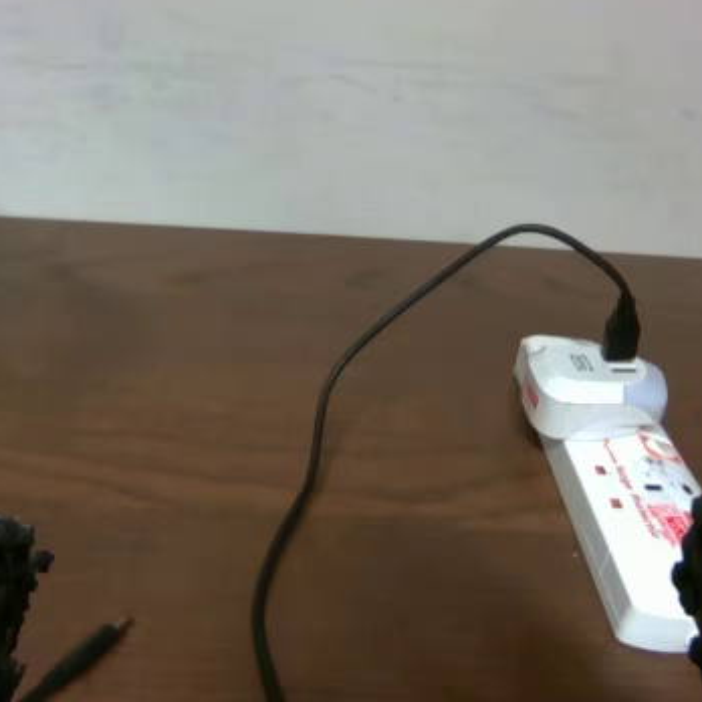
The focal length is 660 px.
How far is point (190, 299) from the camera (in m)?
0.488
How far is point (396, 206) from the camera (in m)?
0.605
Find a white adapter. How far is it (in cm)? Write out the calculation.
Location: (594, 400)
Endpoints: (568, 506), (684, 467)
Size in the image = sqrt((684 - 568)^2 + (506 - 467)^2) = 122 px
True size ≈ 6.0 cm
Depth = focal length * true size / size in the image = 660 * 6.0 / 122 = 32.5 cm
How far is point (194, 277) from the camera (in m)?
0.521
